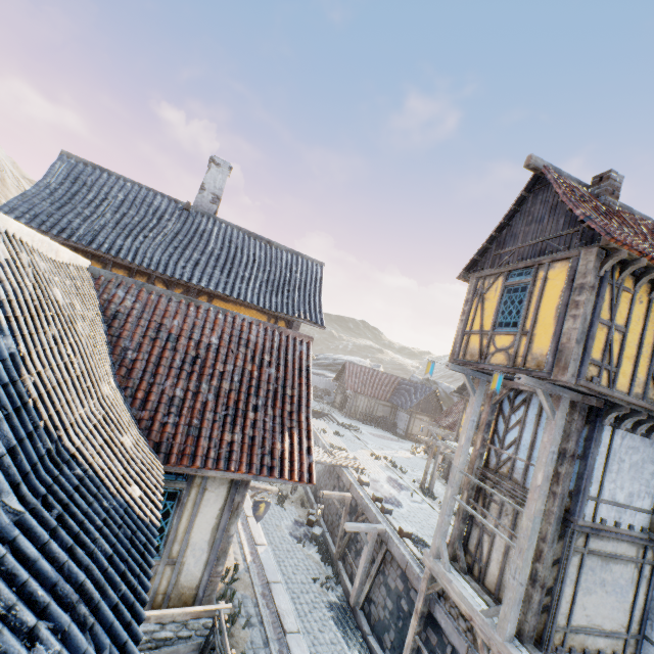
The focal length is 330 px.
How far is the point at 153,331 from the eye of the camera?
23.3 feet

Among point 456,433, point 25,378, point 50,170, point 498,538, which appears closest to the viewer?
point 25,378

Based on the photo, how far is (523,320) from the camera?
8312mm

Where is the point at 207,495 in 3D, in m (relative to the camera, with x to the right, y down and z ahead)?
(-2.34, 3.31, 6.43)

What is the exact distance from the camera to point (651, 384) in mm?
7445

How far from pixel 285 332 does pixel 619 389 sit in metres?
7.89

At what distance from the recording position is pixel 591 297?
705 cm

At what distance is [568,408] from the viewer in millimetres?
8148

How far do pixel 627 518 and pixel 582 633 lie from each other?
2844 millimetres

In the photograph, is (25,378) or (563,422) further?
(563,422)

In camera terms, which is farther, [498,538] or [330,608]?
[330,608]

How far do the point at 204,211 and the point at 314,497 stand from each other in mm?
17736

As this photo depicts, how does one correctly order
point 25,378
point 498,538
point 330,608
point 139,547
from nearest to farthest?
point 25,378 → point 139,547 → point 498,538 → point 330,608

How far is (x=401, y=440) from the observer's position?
32469mm

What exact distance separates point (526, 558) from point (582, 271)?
21.8 ft

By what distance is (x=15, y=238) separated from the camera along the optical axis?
390 centimetres

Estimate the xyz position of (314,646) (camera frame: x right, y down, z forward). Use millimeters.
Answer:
(-417, 10429, 10680)

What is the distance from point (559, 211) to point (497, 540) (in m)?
9.17

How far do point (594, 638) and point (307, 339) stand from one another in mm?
9948

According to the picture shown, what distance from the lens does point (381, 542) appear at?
13305mm

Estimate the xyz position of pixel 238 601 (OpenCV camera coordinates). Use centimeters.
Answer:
(-197, 613, 730)

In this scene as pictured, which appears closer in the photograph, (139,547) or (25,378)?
(25,378)

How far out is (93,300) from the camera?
247 inches
